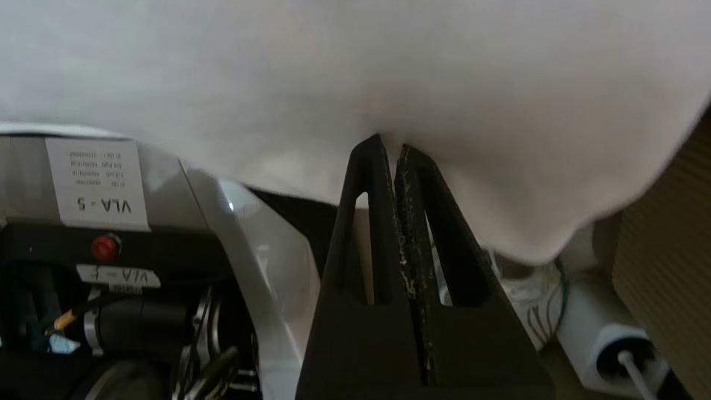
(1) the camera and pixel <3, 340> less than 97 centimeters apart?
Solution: Yes
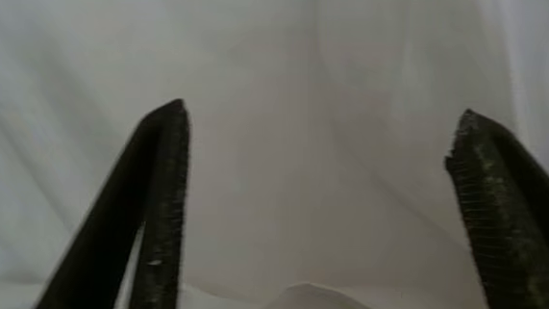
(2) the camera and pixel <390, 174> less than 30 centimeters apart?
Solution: Yes
